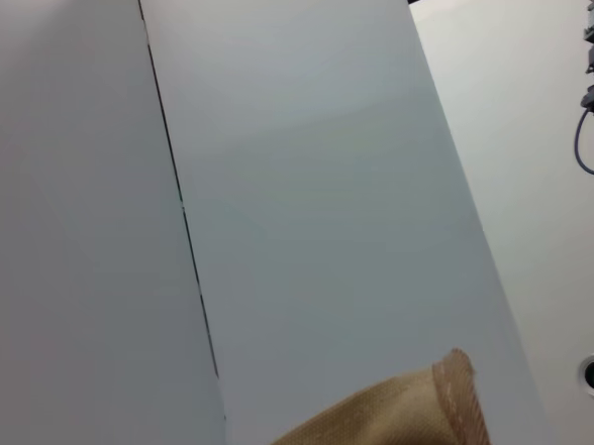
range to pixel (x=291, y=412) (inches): 34
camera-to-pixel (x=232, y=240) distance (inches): 37
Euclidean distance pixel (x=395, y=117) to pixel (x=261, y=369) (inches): 16
